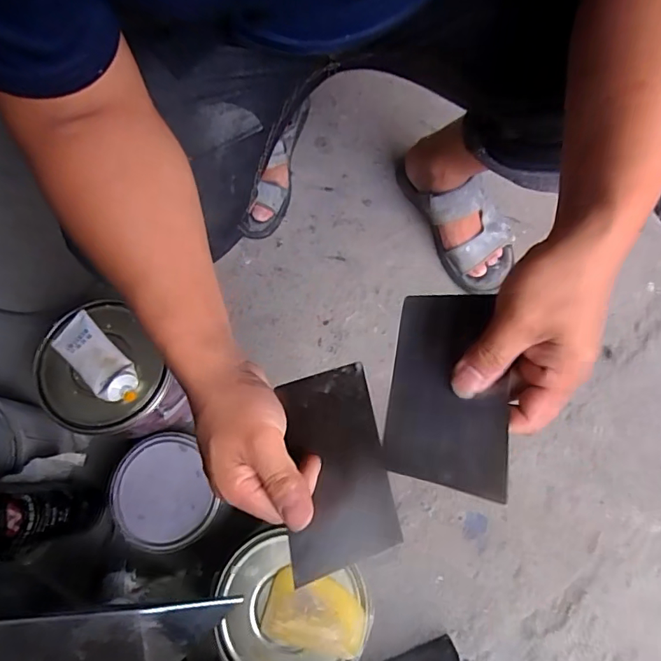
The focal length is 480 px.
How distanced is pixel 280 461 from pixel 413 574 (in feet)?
1.418

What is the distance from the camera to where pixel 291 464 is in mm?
301

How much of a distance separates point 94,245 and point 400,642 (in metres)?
0.586

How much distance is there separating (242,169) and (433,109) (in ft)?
1.647

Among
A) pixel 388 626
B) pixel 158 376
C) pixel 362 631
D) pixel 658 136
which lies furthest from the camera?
pixel 388 626

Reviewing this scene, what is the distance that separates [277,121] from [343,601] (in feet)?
1.576

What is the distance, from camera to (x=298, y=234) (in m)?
0.771

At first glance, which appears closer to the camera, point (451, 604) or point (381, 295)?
point (451, 604)

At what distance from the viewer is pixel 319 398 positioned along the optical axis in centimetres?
35.3

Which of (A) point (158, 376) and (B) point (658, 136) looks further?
(A) point (158, 376)

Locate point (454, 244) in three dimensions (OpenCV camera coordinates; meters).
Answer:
(0.183, -0.126, 0.710)

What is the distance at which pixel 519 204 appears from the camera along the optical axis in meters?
0.767

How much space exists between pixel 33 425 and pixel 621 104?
667 mm

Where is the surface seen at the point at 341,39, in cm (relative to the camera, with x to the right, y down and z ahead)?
(0.9, -23.7, 39.3)

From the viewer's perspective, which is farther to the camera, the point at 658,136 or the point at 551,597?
the point at 551,597

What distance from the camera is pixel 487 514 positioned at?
650 millimetres

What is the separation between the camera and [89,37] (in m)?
0.271

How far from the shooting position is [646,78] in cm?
27.4

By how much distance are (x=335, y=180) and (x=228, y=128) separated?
14.66 inches

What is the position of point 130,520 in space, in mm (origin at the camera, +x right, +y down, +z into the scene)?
(-239, 227, 575)

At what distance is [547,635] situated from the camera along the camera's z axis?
621mm

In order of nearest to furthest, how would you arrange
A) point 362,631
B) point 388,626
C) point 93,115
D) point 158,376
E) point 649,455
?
point 93,115 < point 362,631 < point 158,376 < point 388,626 < point 649,455

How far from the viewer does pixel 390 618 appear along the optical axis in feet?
2.016
